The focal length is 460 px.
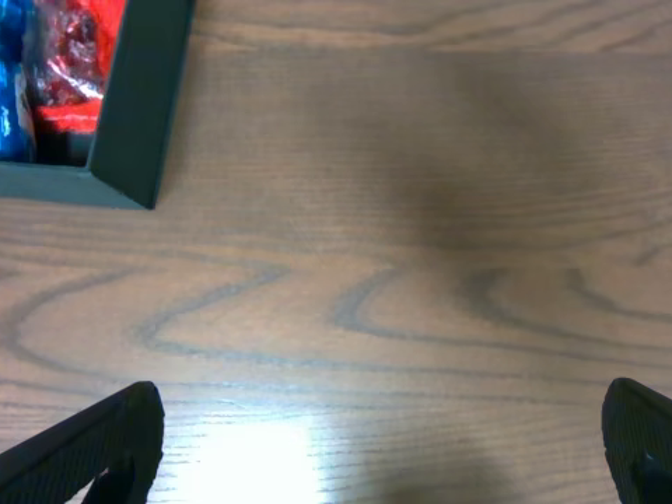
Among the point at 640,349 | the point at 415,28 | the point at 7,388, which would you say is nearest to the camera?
the point at 640,349

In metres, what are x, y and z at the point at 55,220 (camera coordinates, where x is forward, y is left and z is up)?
(0.349, 0.205, 0.023)

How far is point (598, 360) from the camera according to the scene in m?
0.308

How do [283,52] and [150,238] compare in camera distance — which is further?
[283,52]

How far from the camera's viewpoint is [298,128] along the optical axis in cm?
35.4

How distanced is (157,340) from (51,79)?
196mm

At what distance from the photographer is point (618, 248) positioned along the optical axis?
0.322 m

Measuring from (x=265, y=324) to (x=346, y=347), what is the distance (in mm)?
60

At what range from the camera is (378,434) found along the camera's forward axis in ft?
1.007

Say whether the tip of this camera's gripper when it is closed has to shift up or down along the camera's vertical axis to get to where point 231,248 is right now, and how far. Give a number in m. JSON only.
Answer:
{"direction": "up", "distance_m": 0.037}

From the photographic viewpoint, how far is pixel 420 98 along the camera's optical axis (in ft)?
1.163

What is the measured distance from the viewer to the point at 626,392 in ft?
0.266

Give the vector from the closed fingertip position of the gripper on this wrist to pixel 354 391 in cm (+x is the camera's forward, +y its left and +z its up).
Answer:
(21.9, -0.5, -6.2)

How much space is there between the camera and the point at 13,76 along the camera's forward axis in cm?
31.7

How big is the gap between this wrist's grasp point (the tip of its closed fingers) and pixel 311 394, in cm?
23.1

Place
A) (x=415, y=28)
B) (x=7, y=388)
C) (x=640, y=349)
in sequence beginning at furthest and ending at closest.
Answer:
(x=415, y=28), (x=7, y=388), (x=640, y=349)

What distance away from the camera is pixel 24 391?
1.071ft

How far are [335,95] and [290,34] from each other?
6.6 centimetres

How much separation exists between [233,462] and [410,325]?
151 mm

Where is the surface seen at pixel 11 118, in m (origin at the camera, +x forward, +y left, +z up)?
(0.315, 0.212, 0.088)

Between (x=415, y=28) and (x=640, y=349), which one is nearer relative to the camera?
(x=640, y=349)

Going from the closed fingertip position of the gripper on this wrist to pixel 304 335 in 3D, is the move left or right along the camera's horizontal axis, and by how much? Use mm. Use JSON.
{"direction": "left", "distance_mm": 29}

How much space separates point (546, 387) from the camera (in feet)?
1.005

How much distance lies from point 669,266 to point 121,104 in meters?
0.396

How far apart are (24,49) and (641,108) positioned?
459 millimetres

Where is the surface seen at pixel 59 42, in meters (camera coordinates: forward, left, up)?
(0.325, 0.189, 0.144)

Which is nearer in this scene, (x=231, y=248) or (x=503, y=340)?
(x=503, y=340)
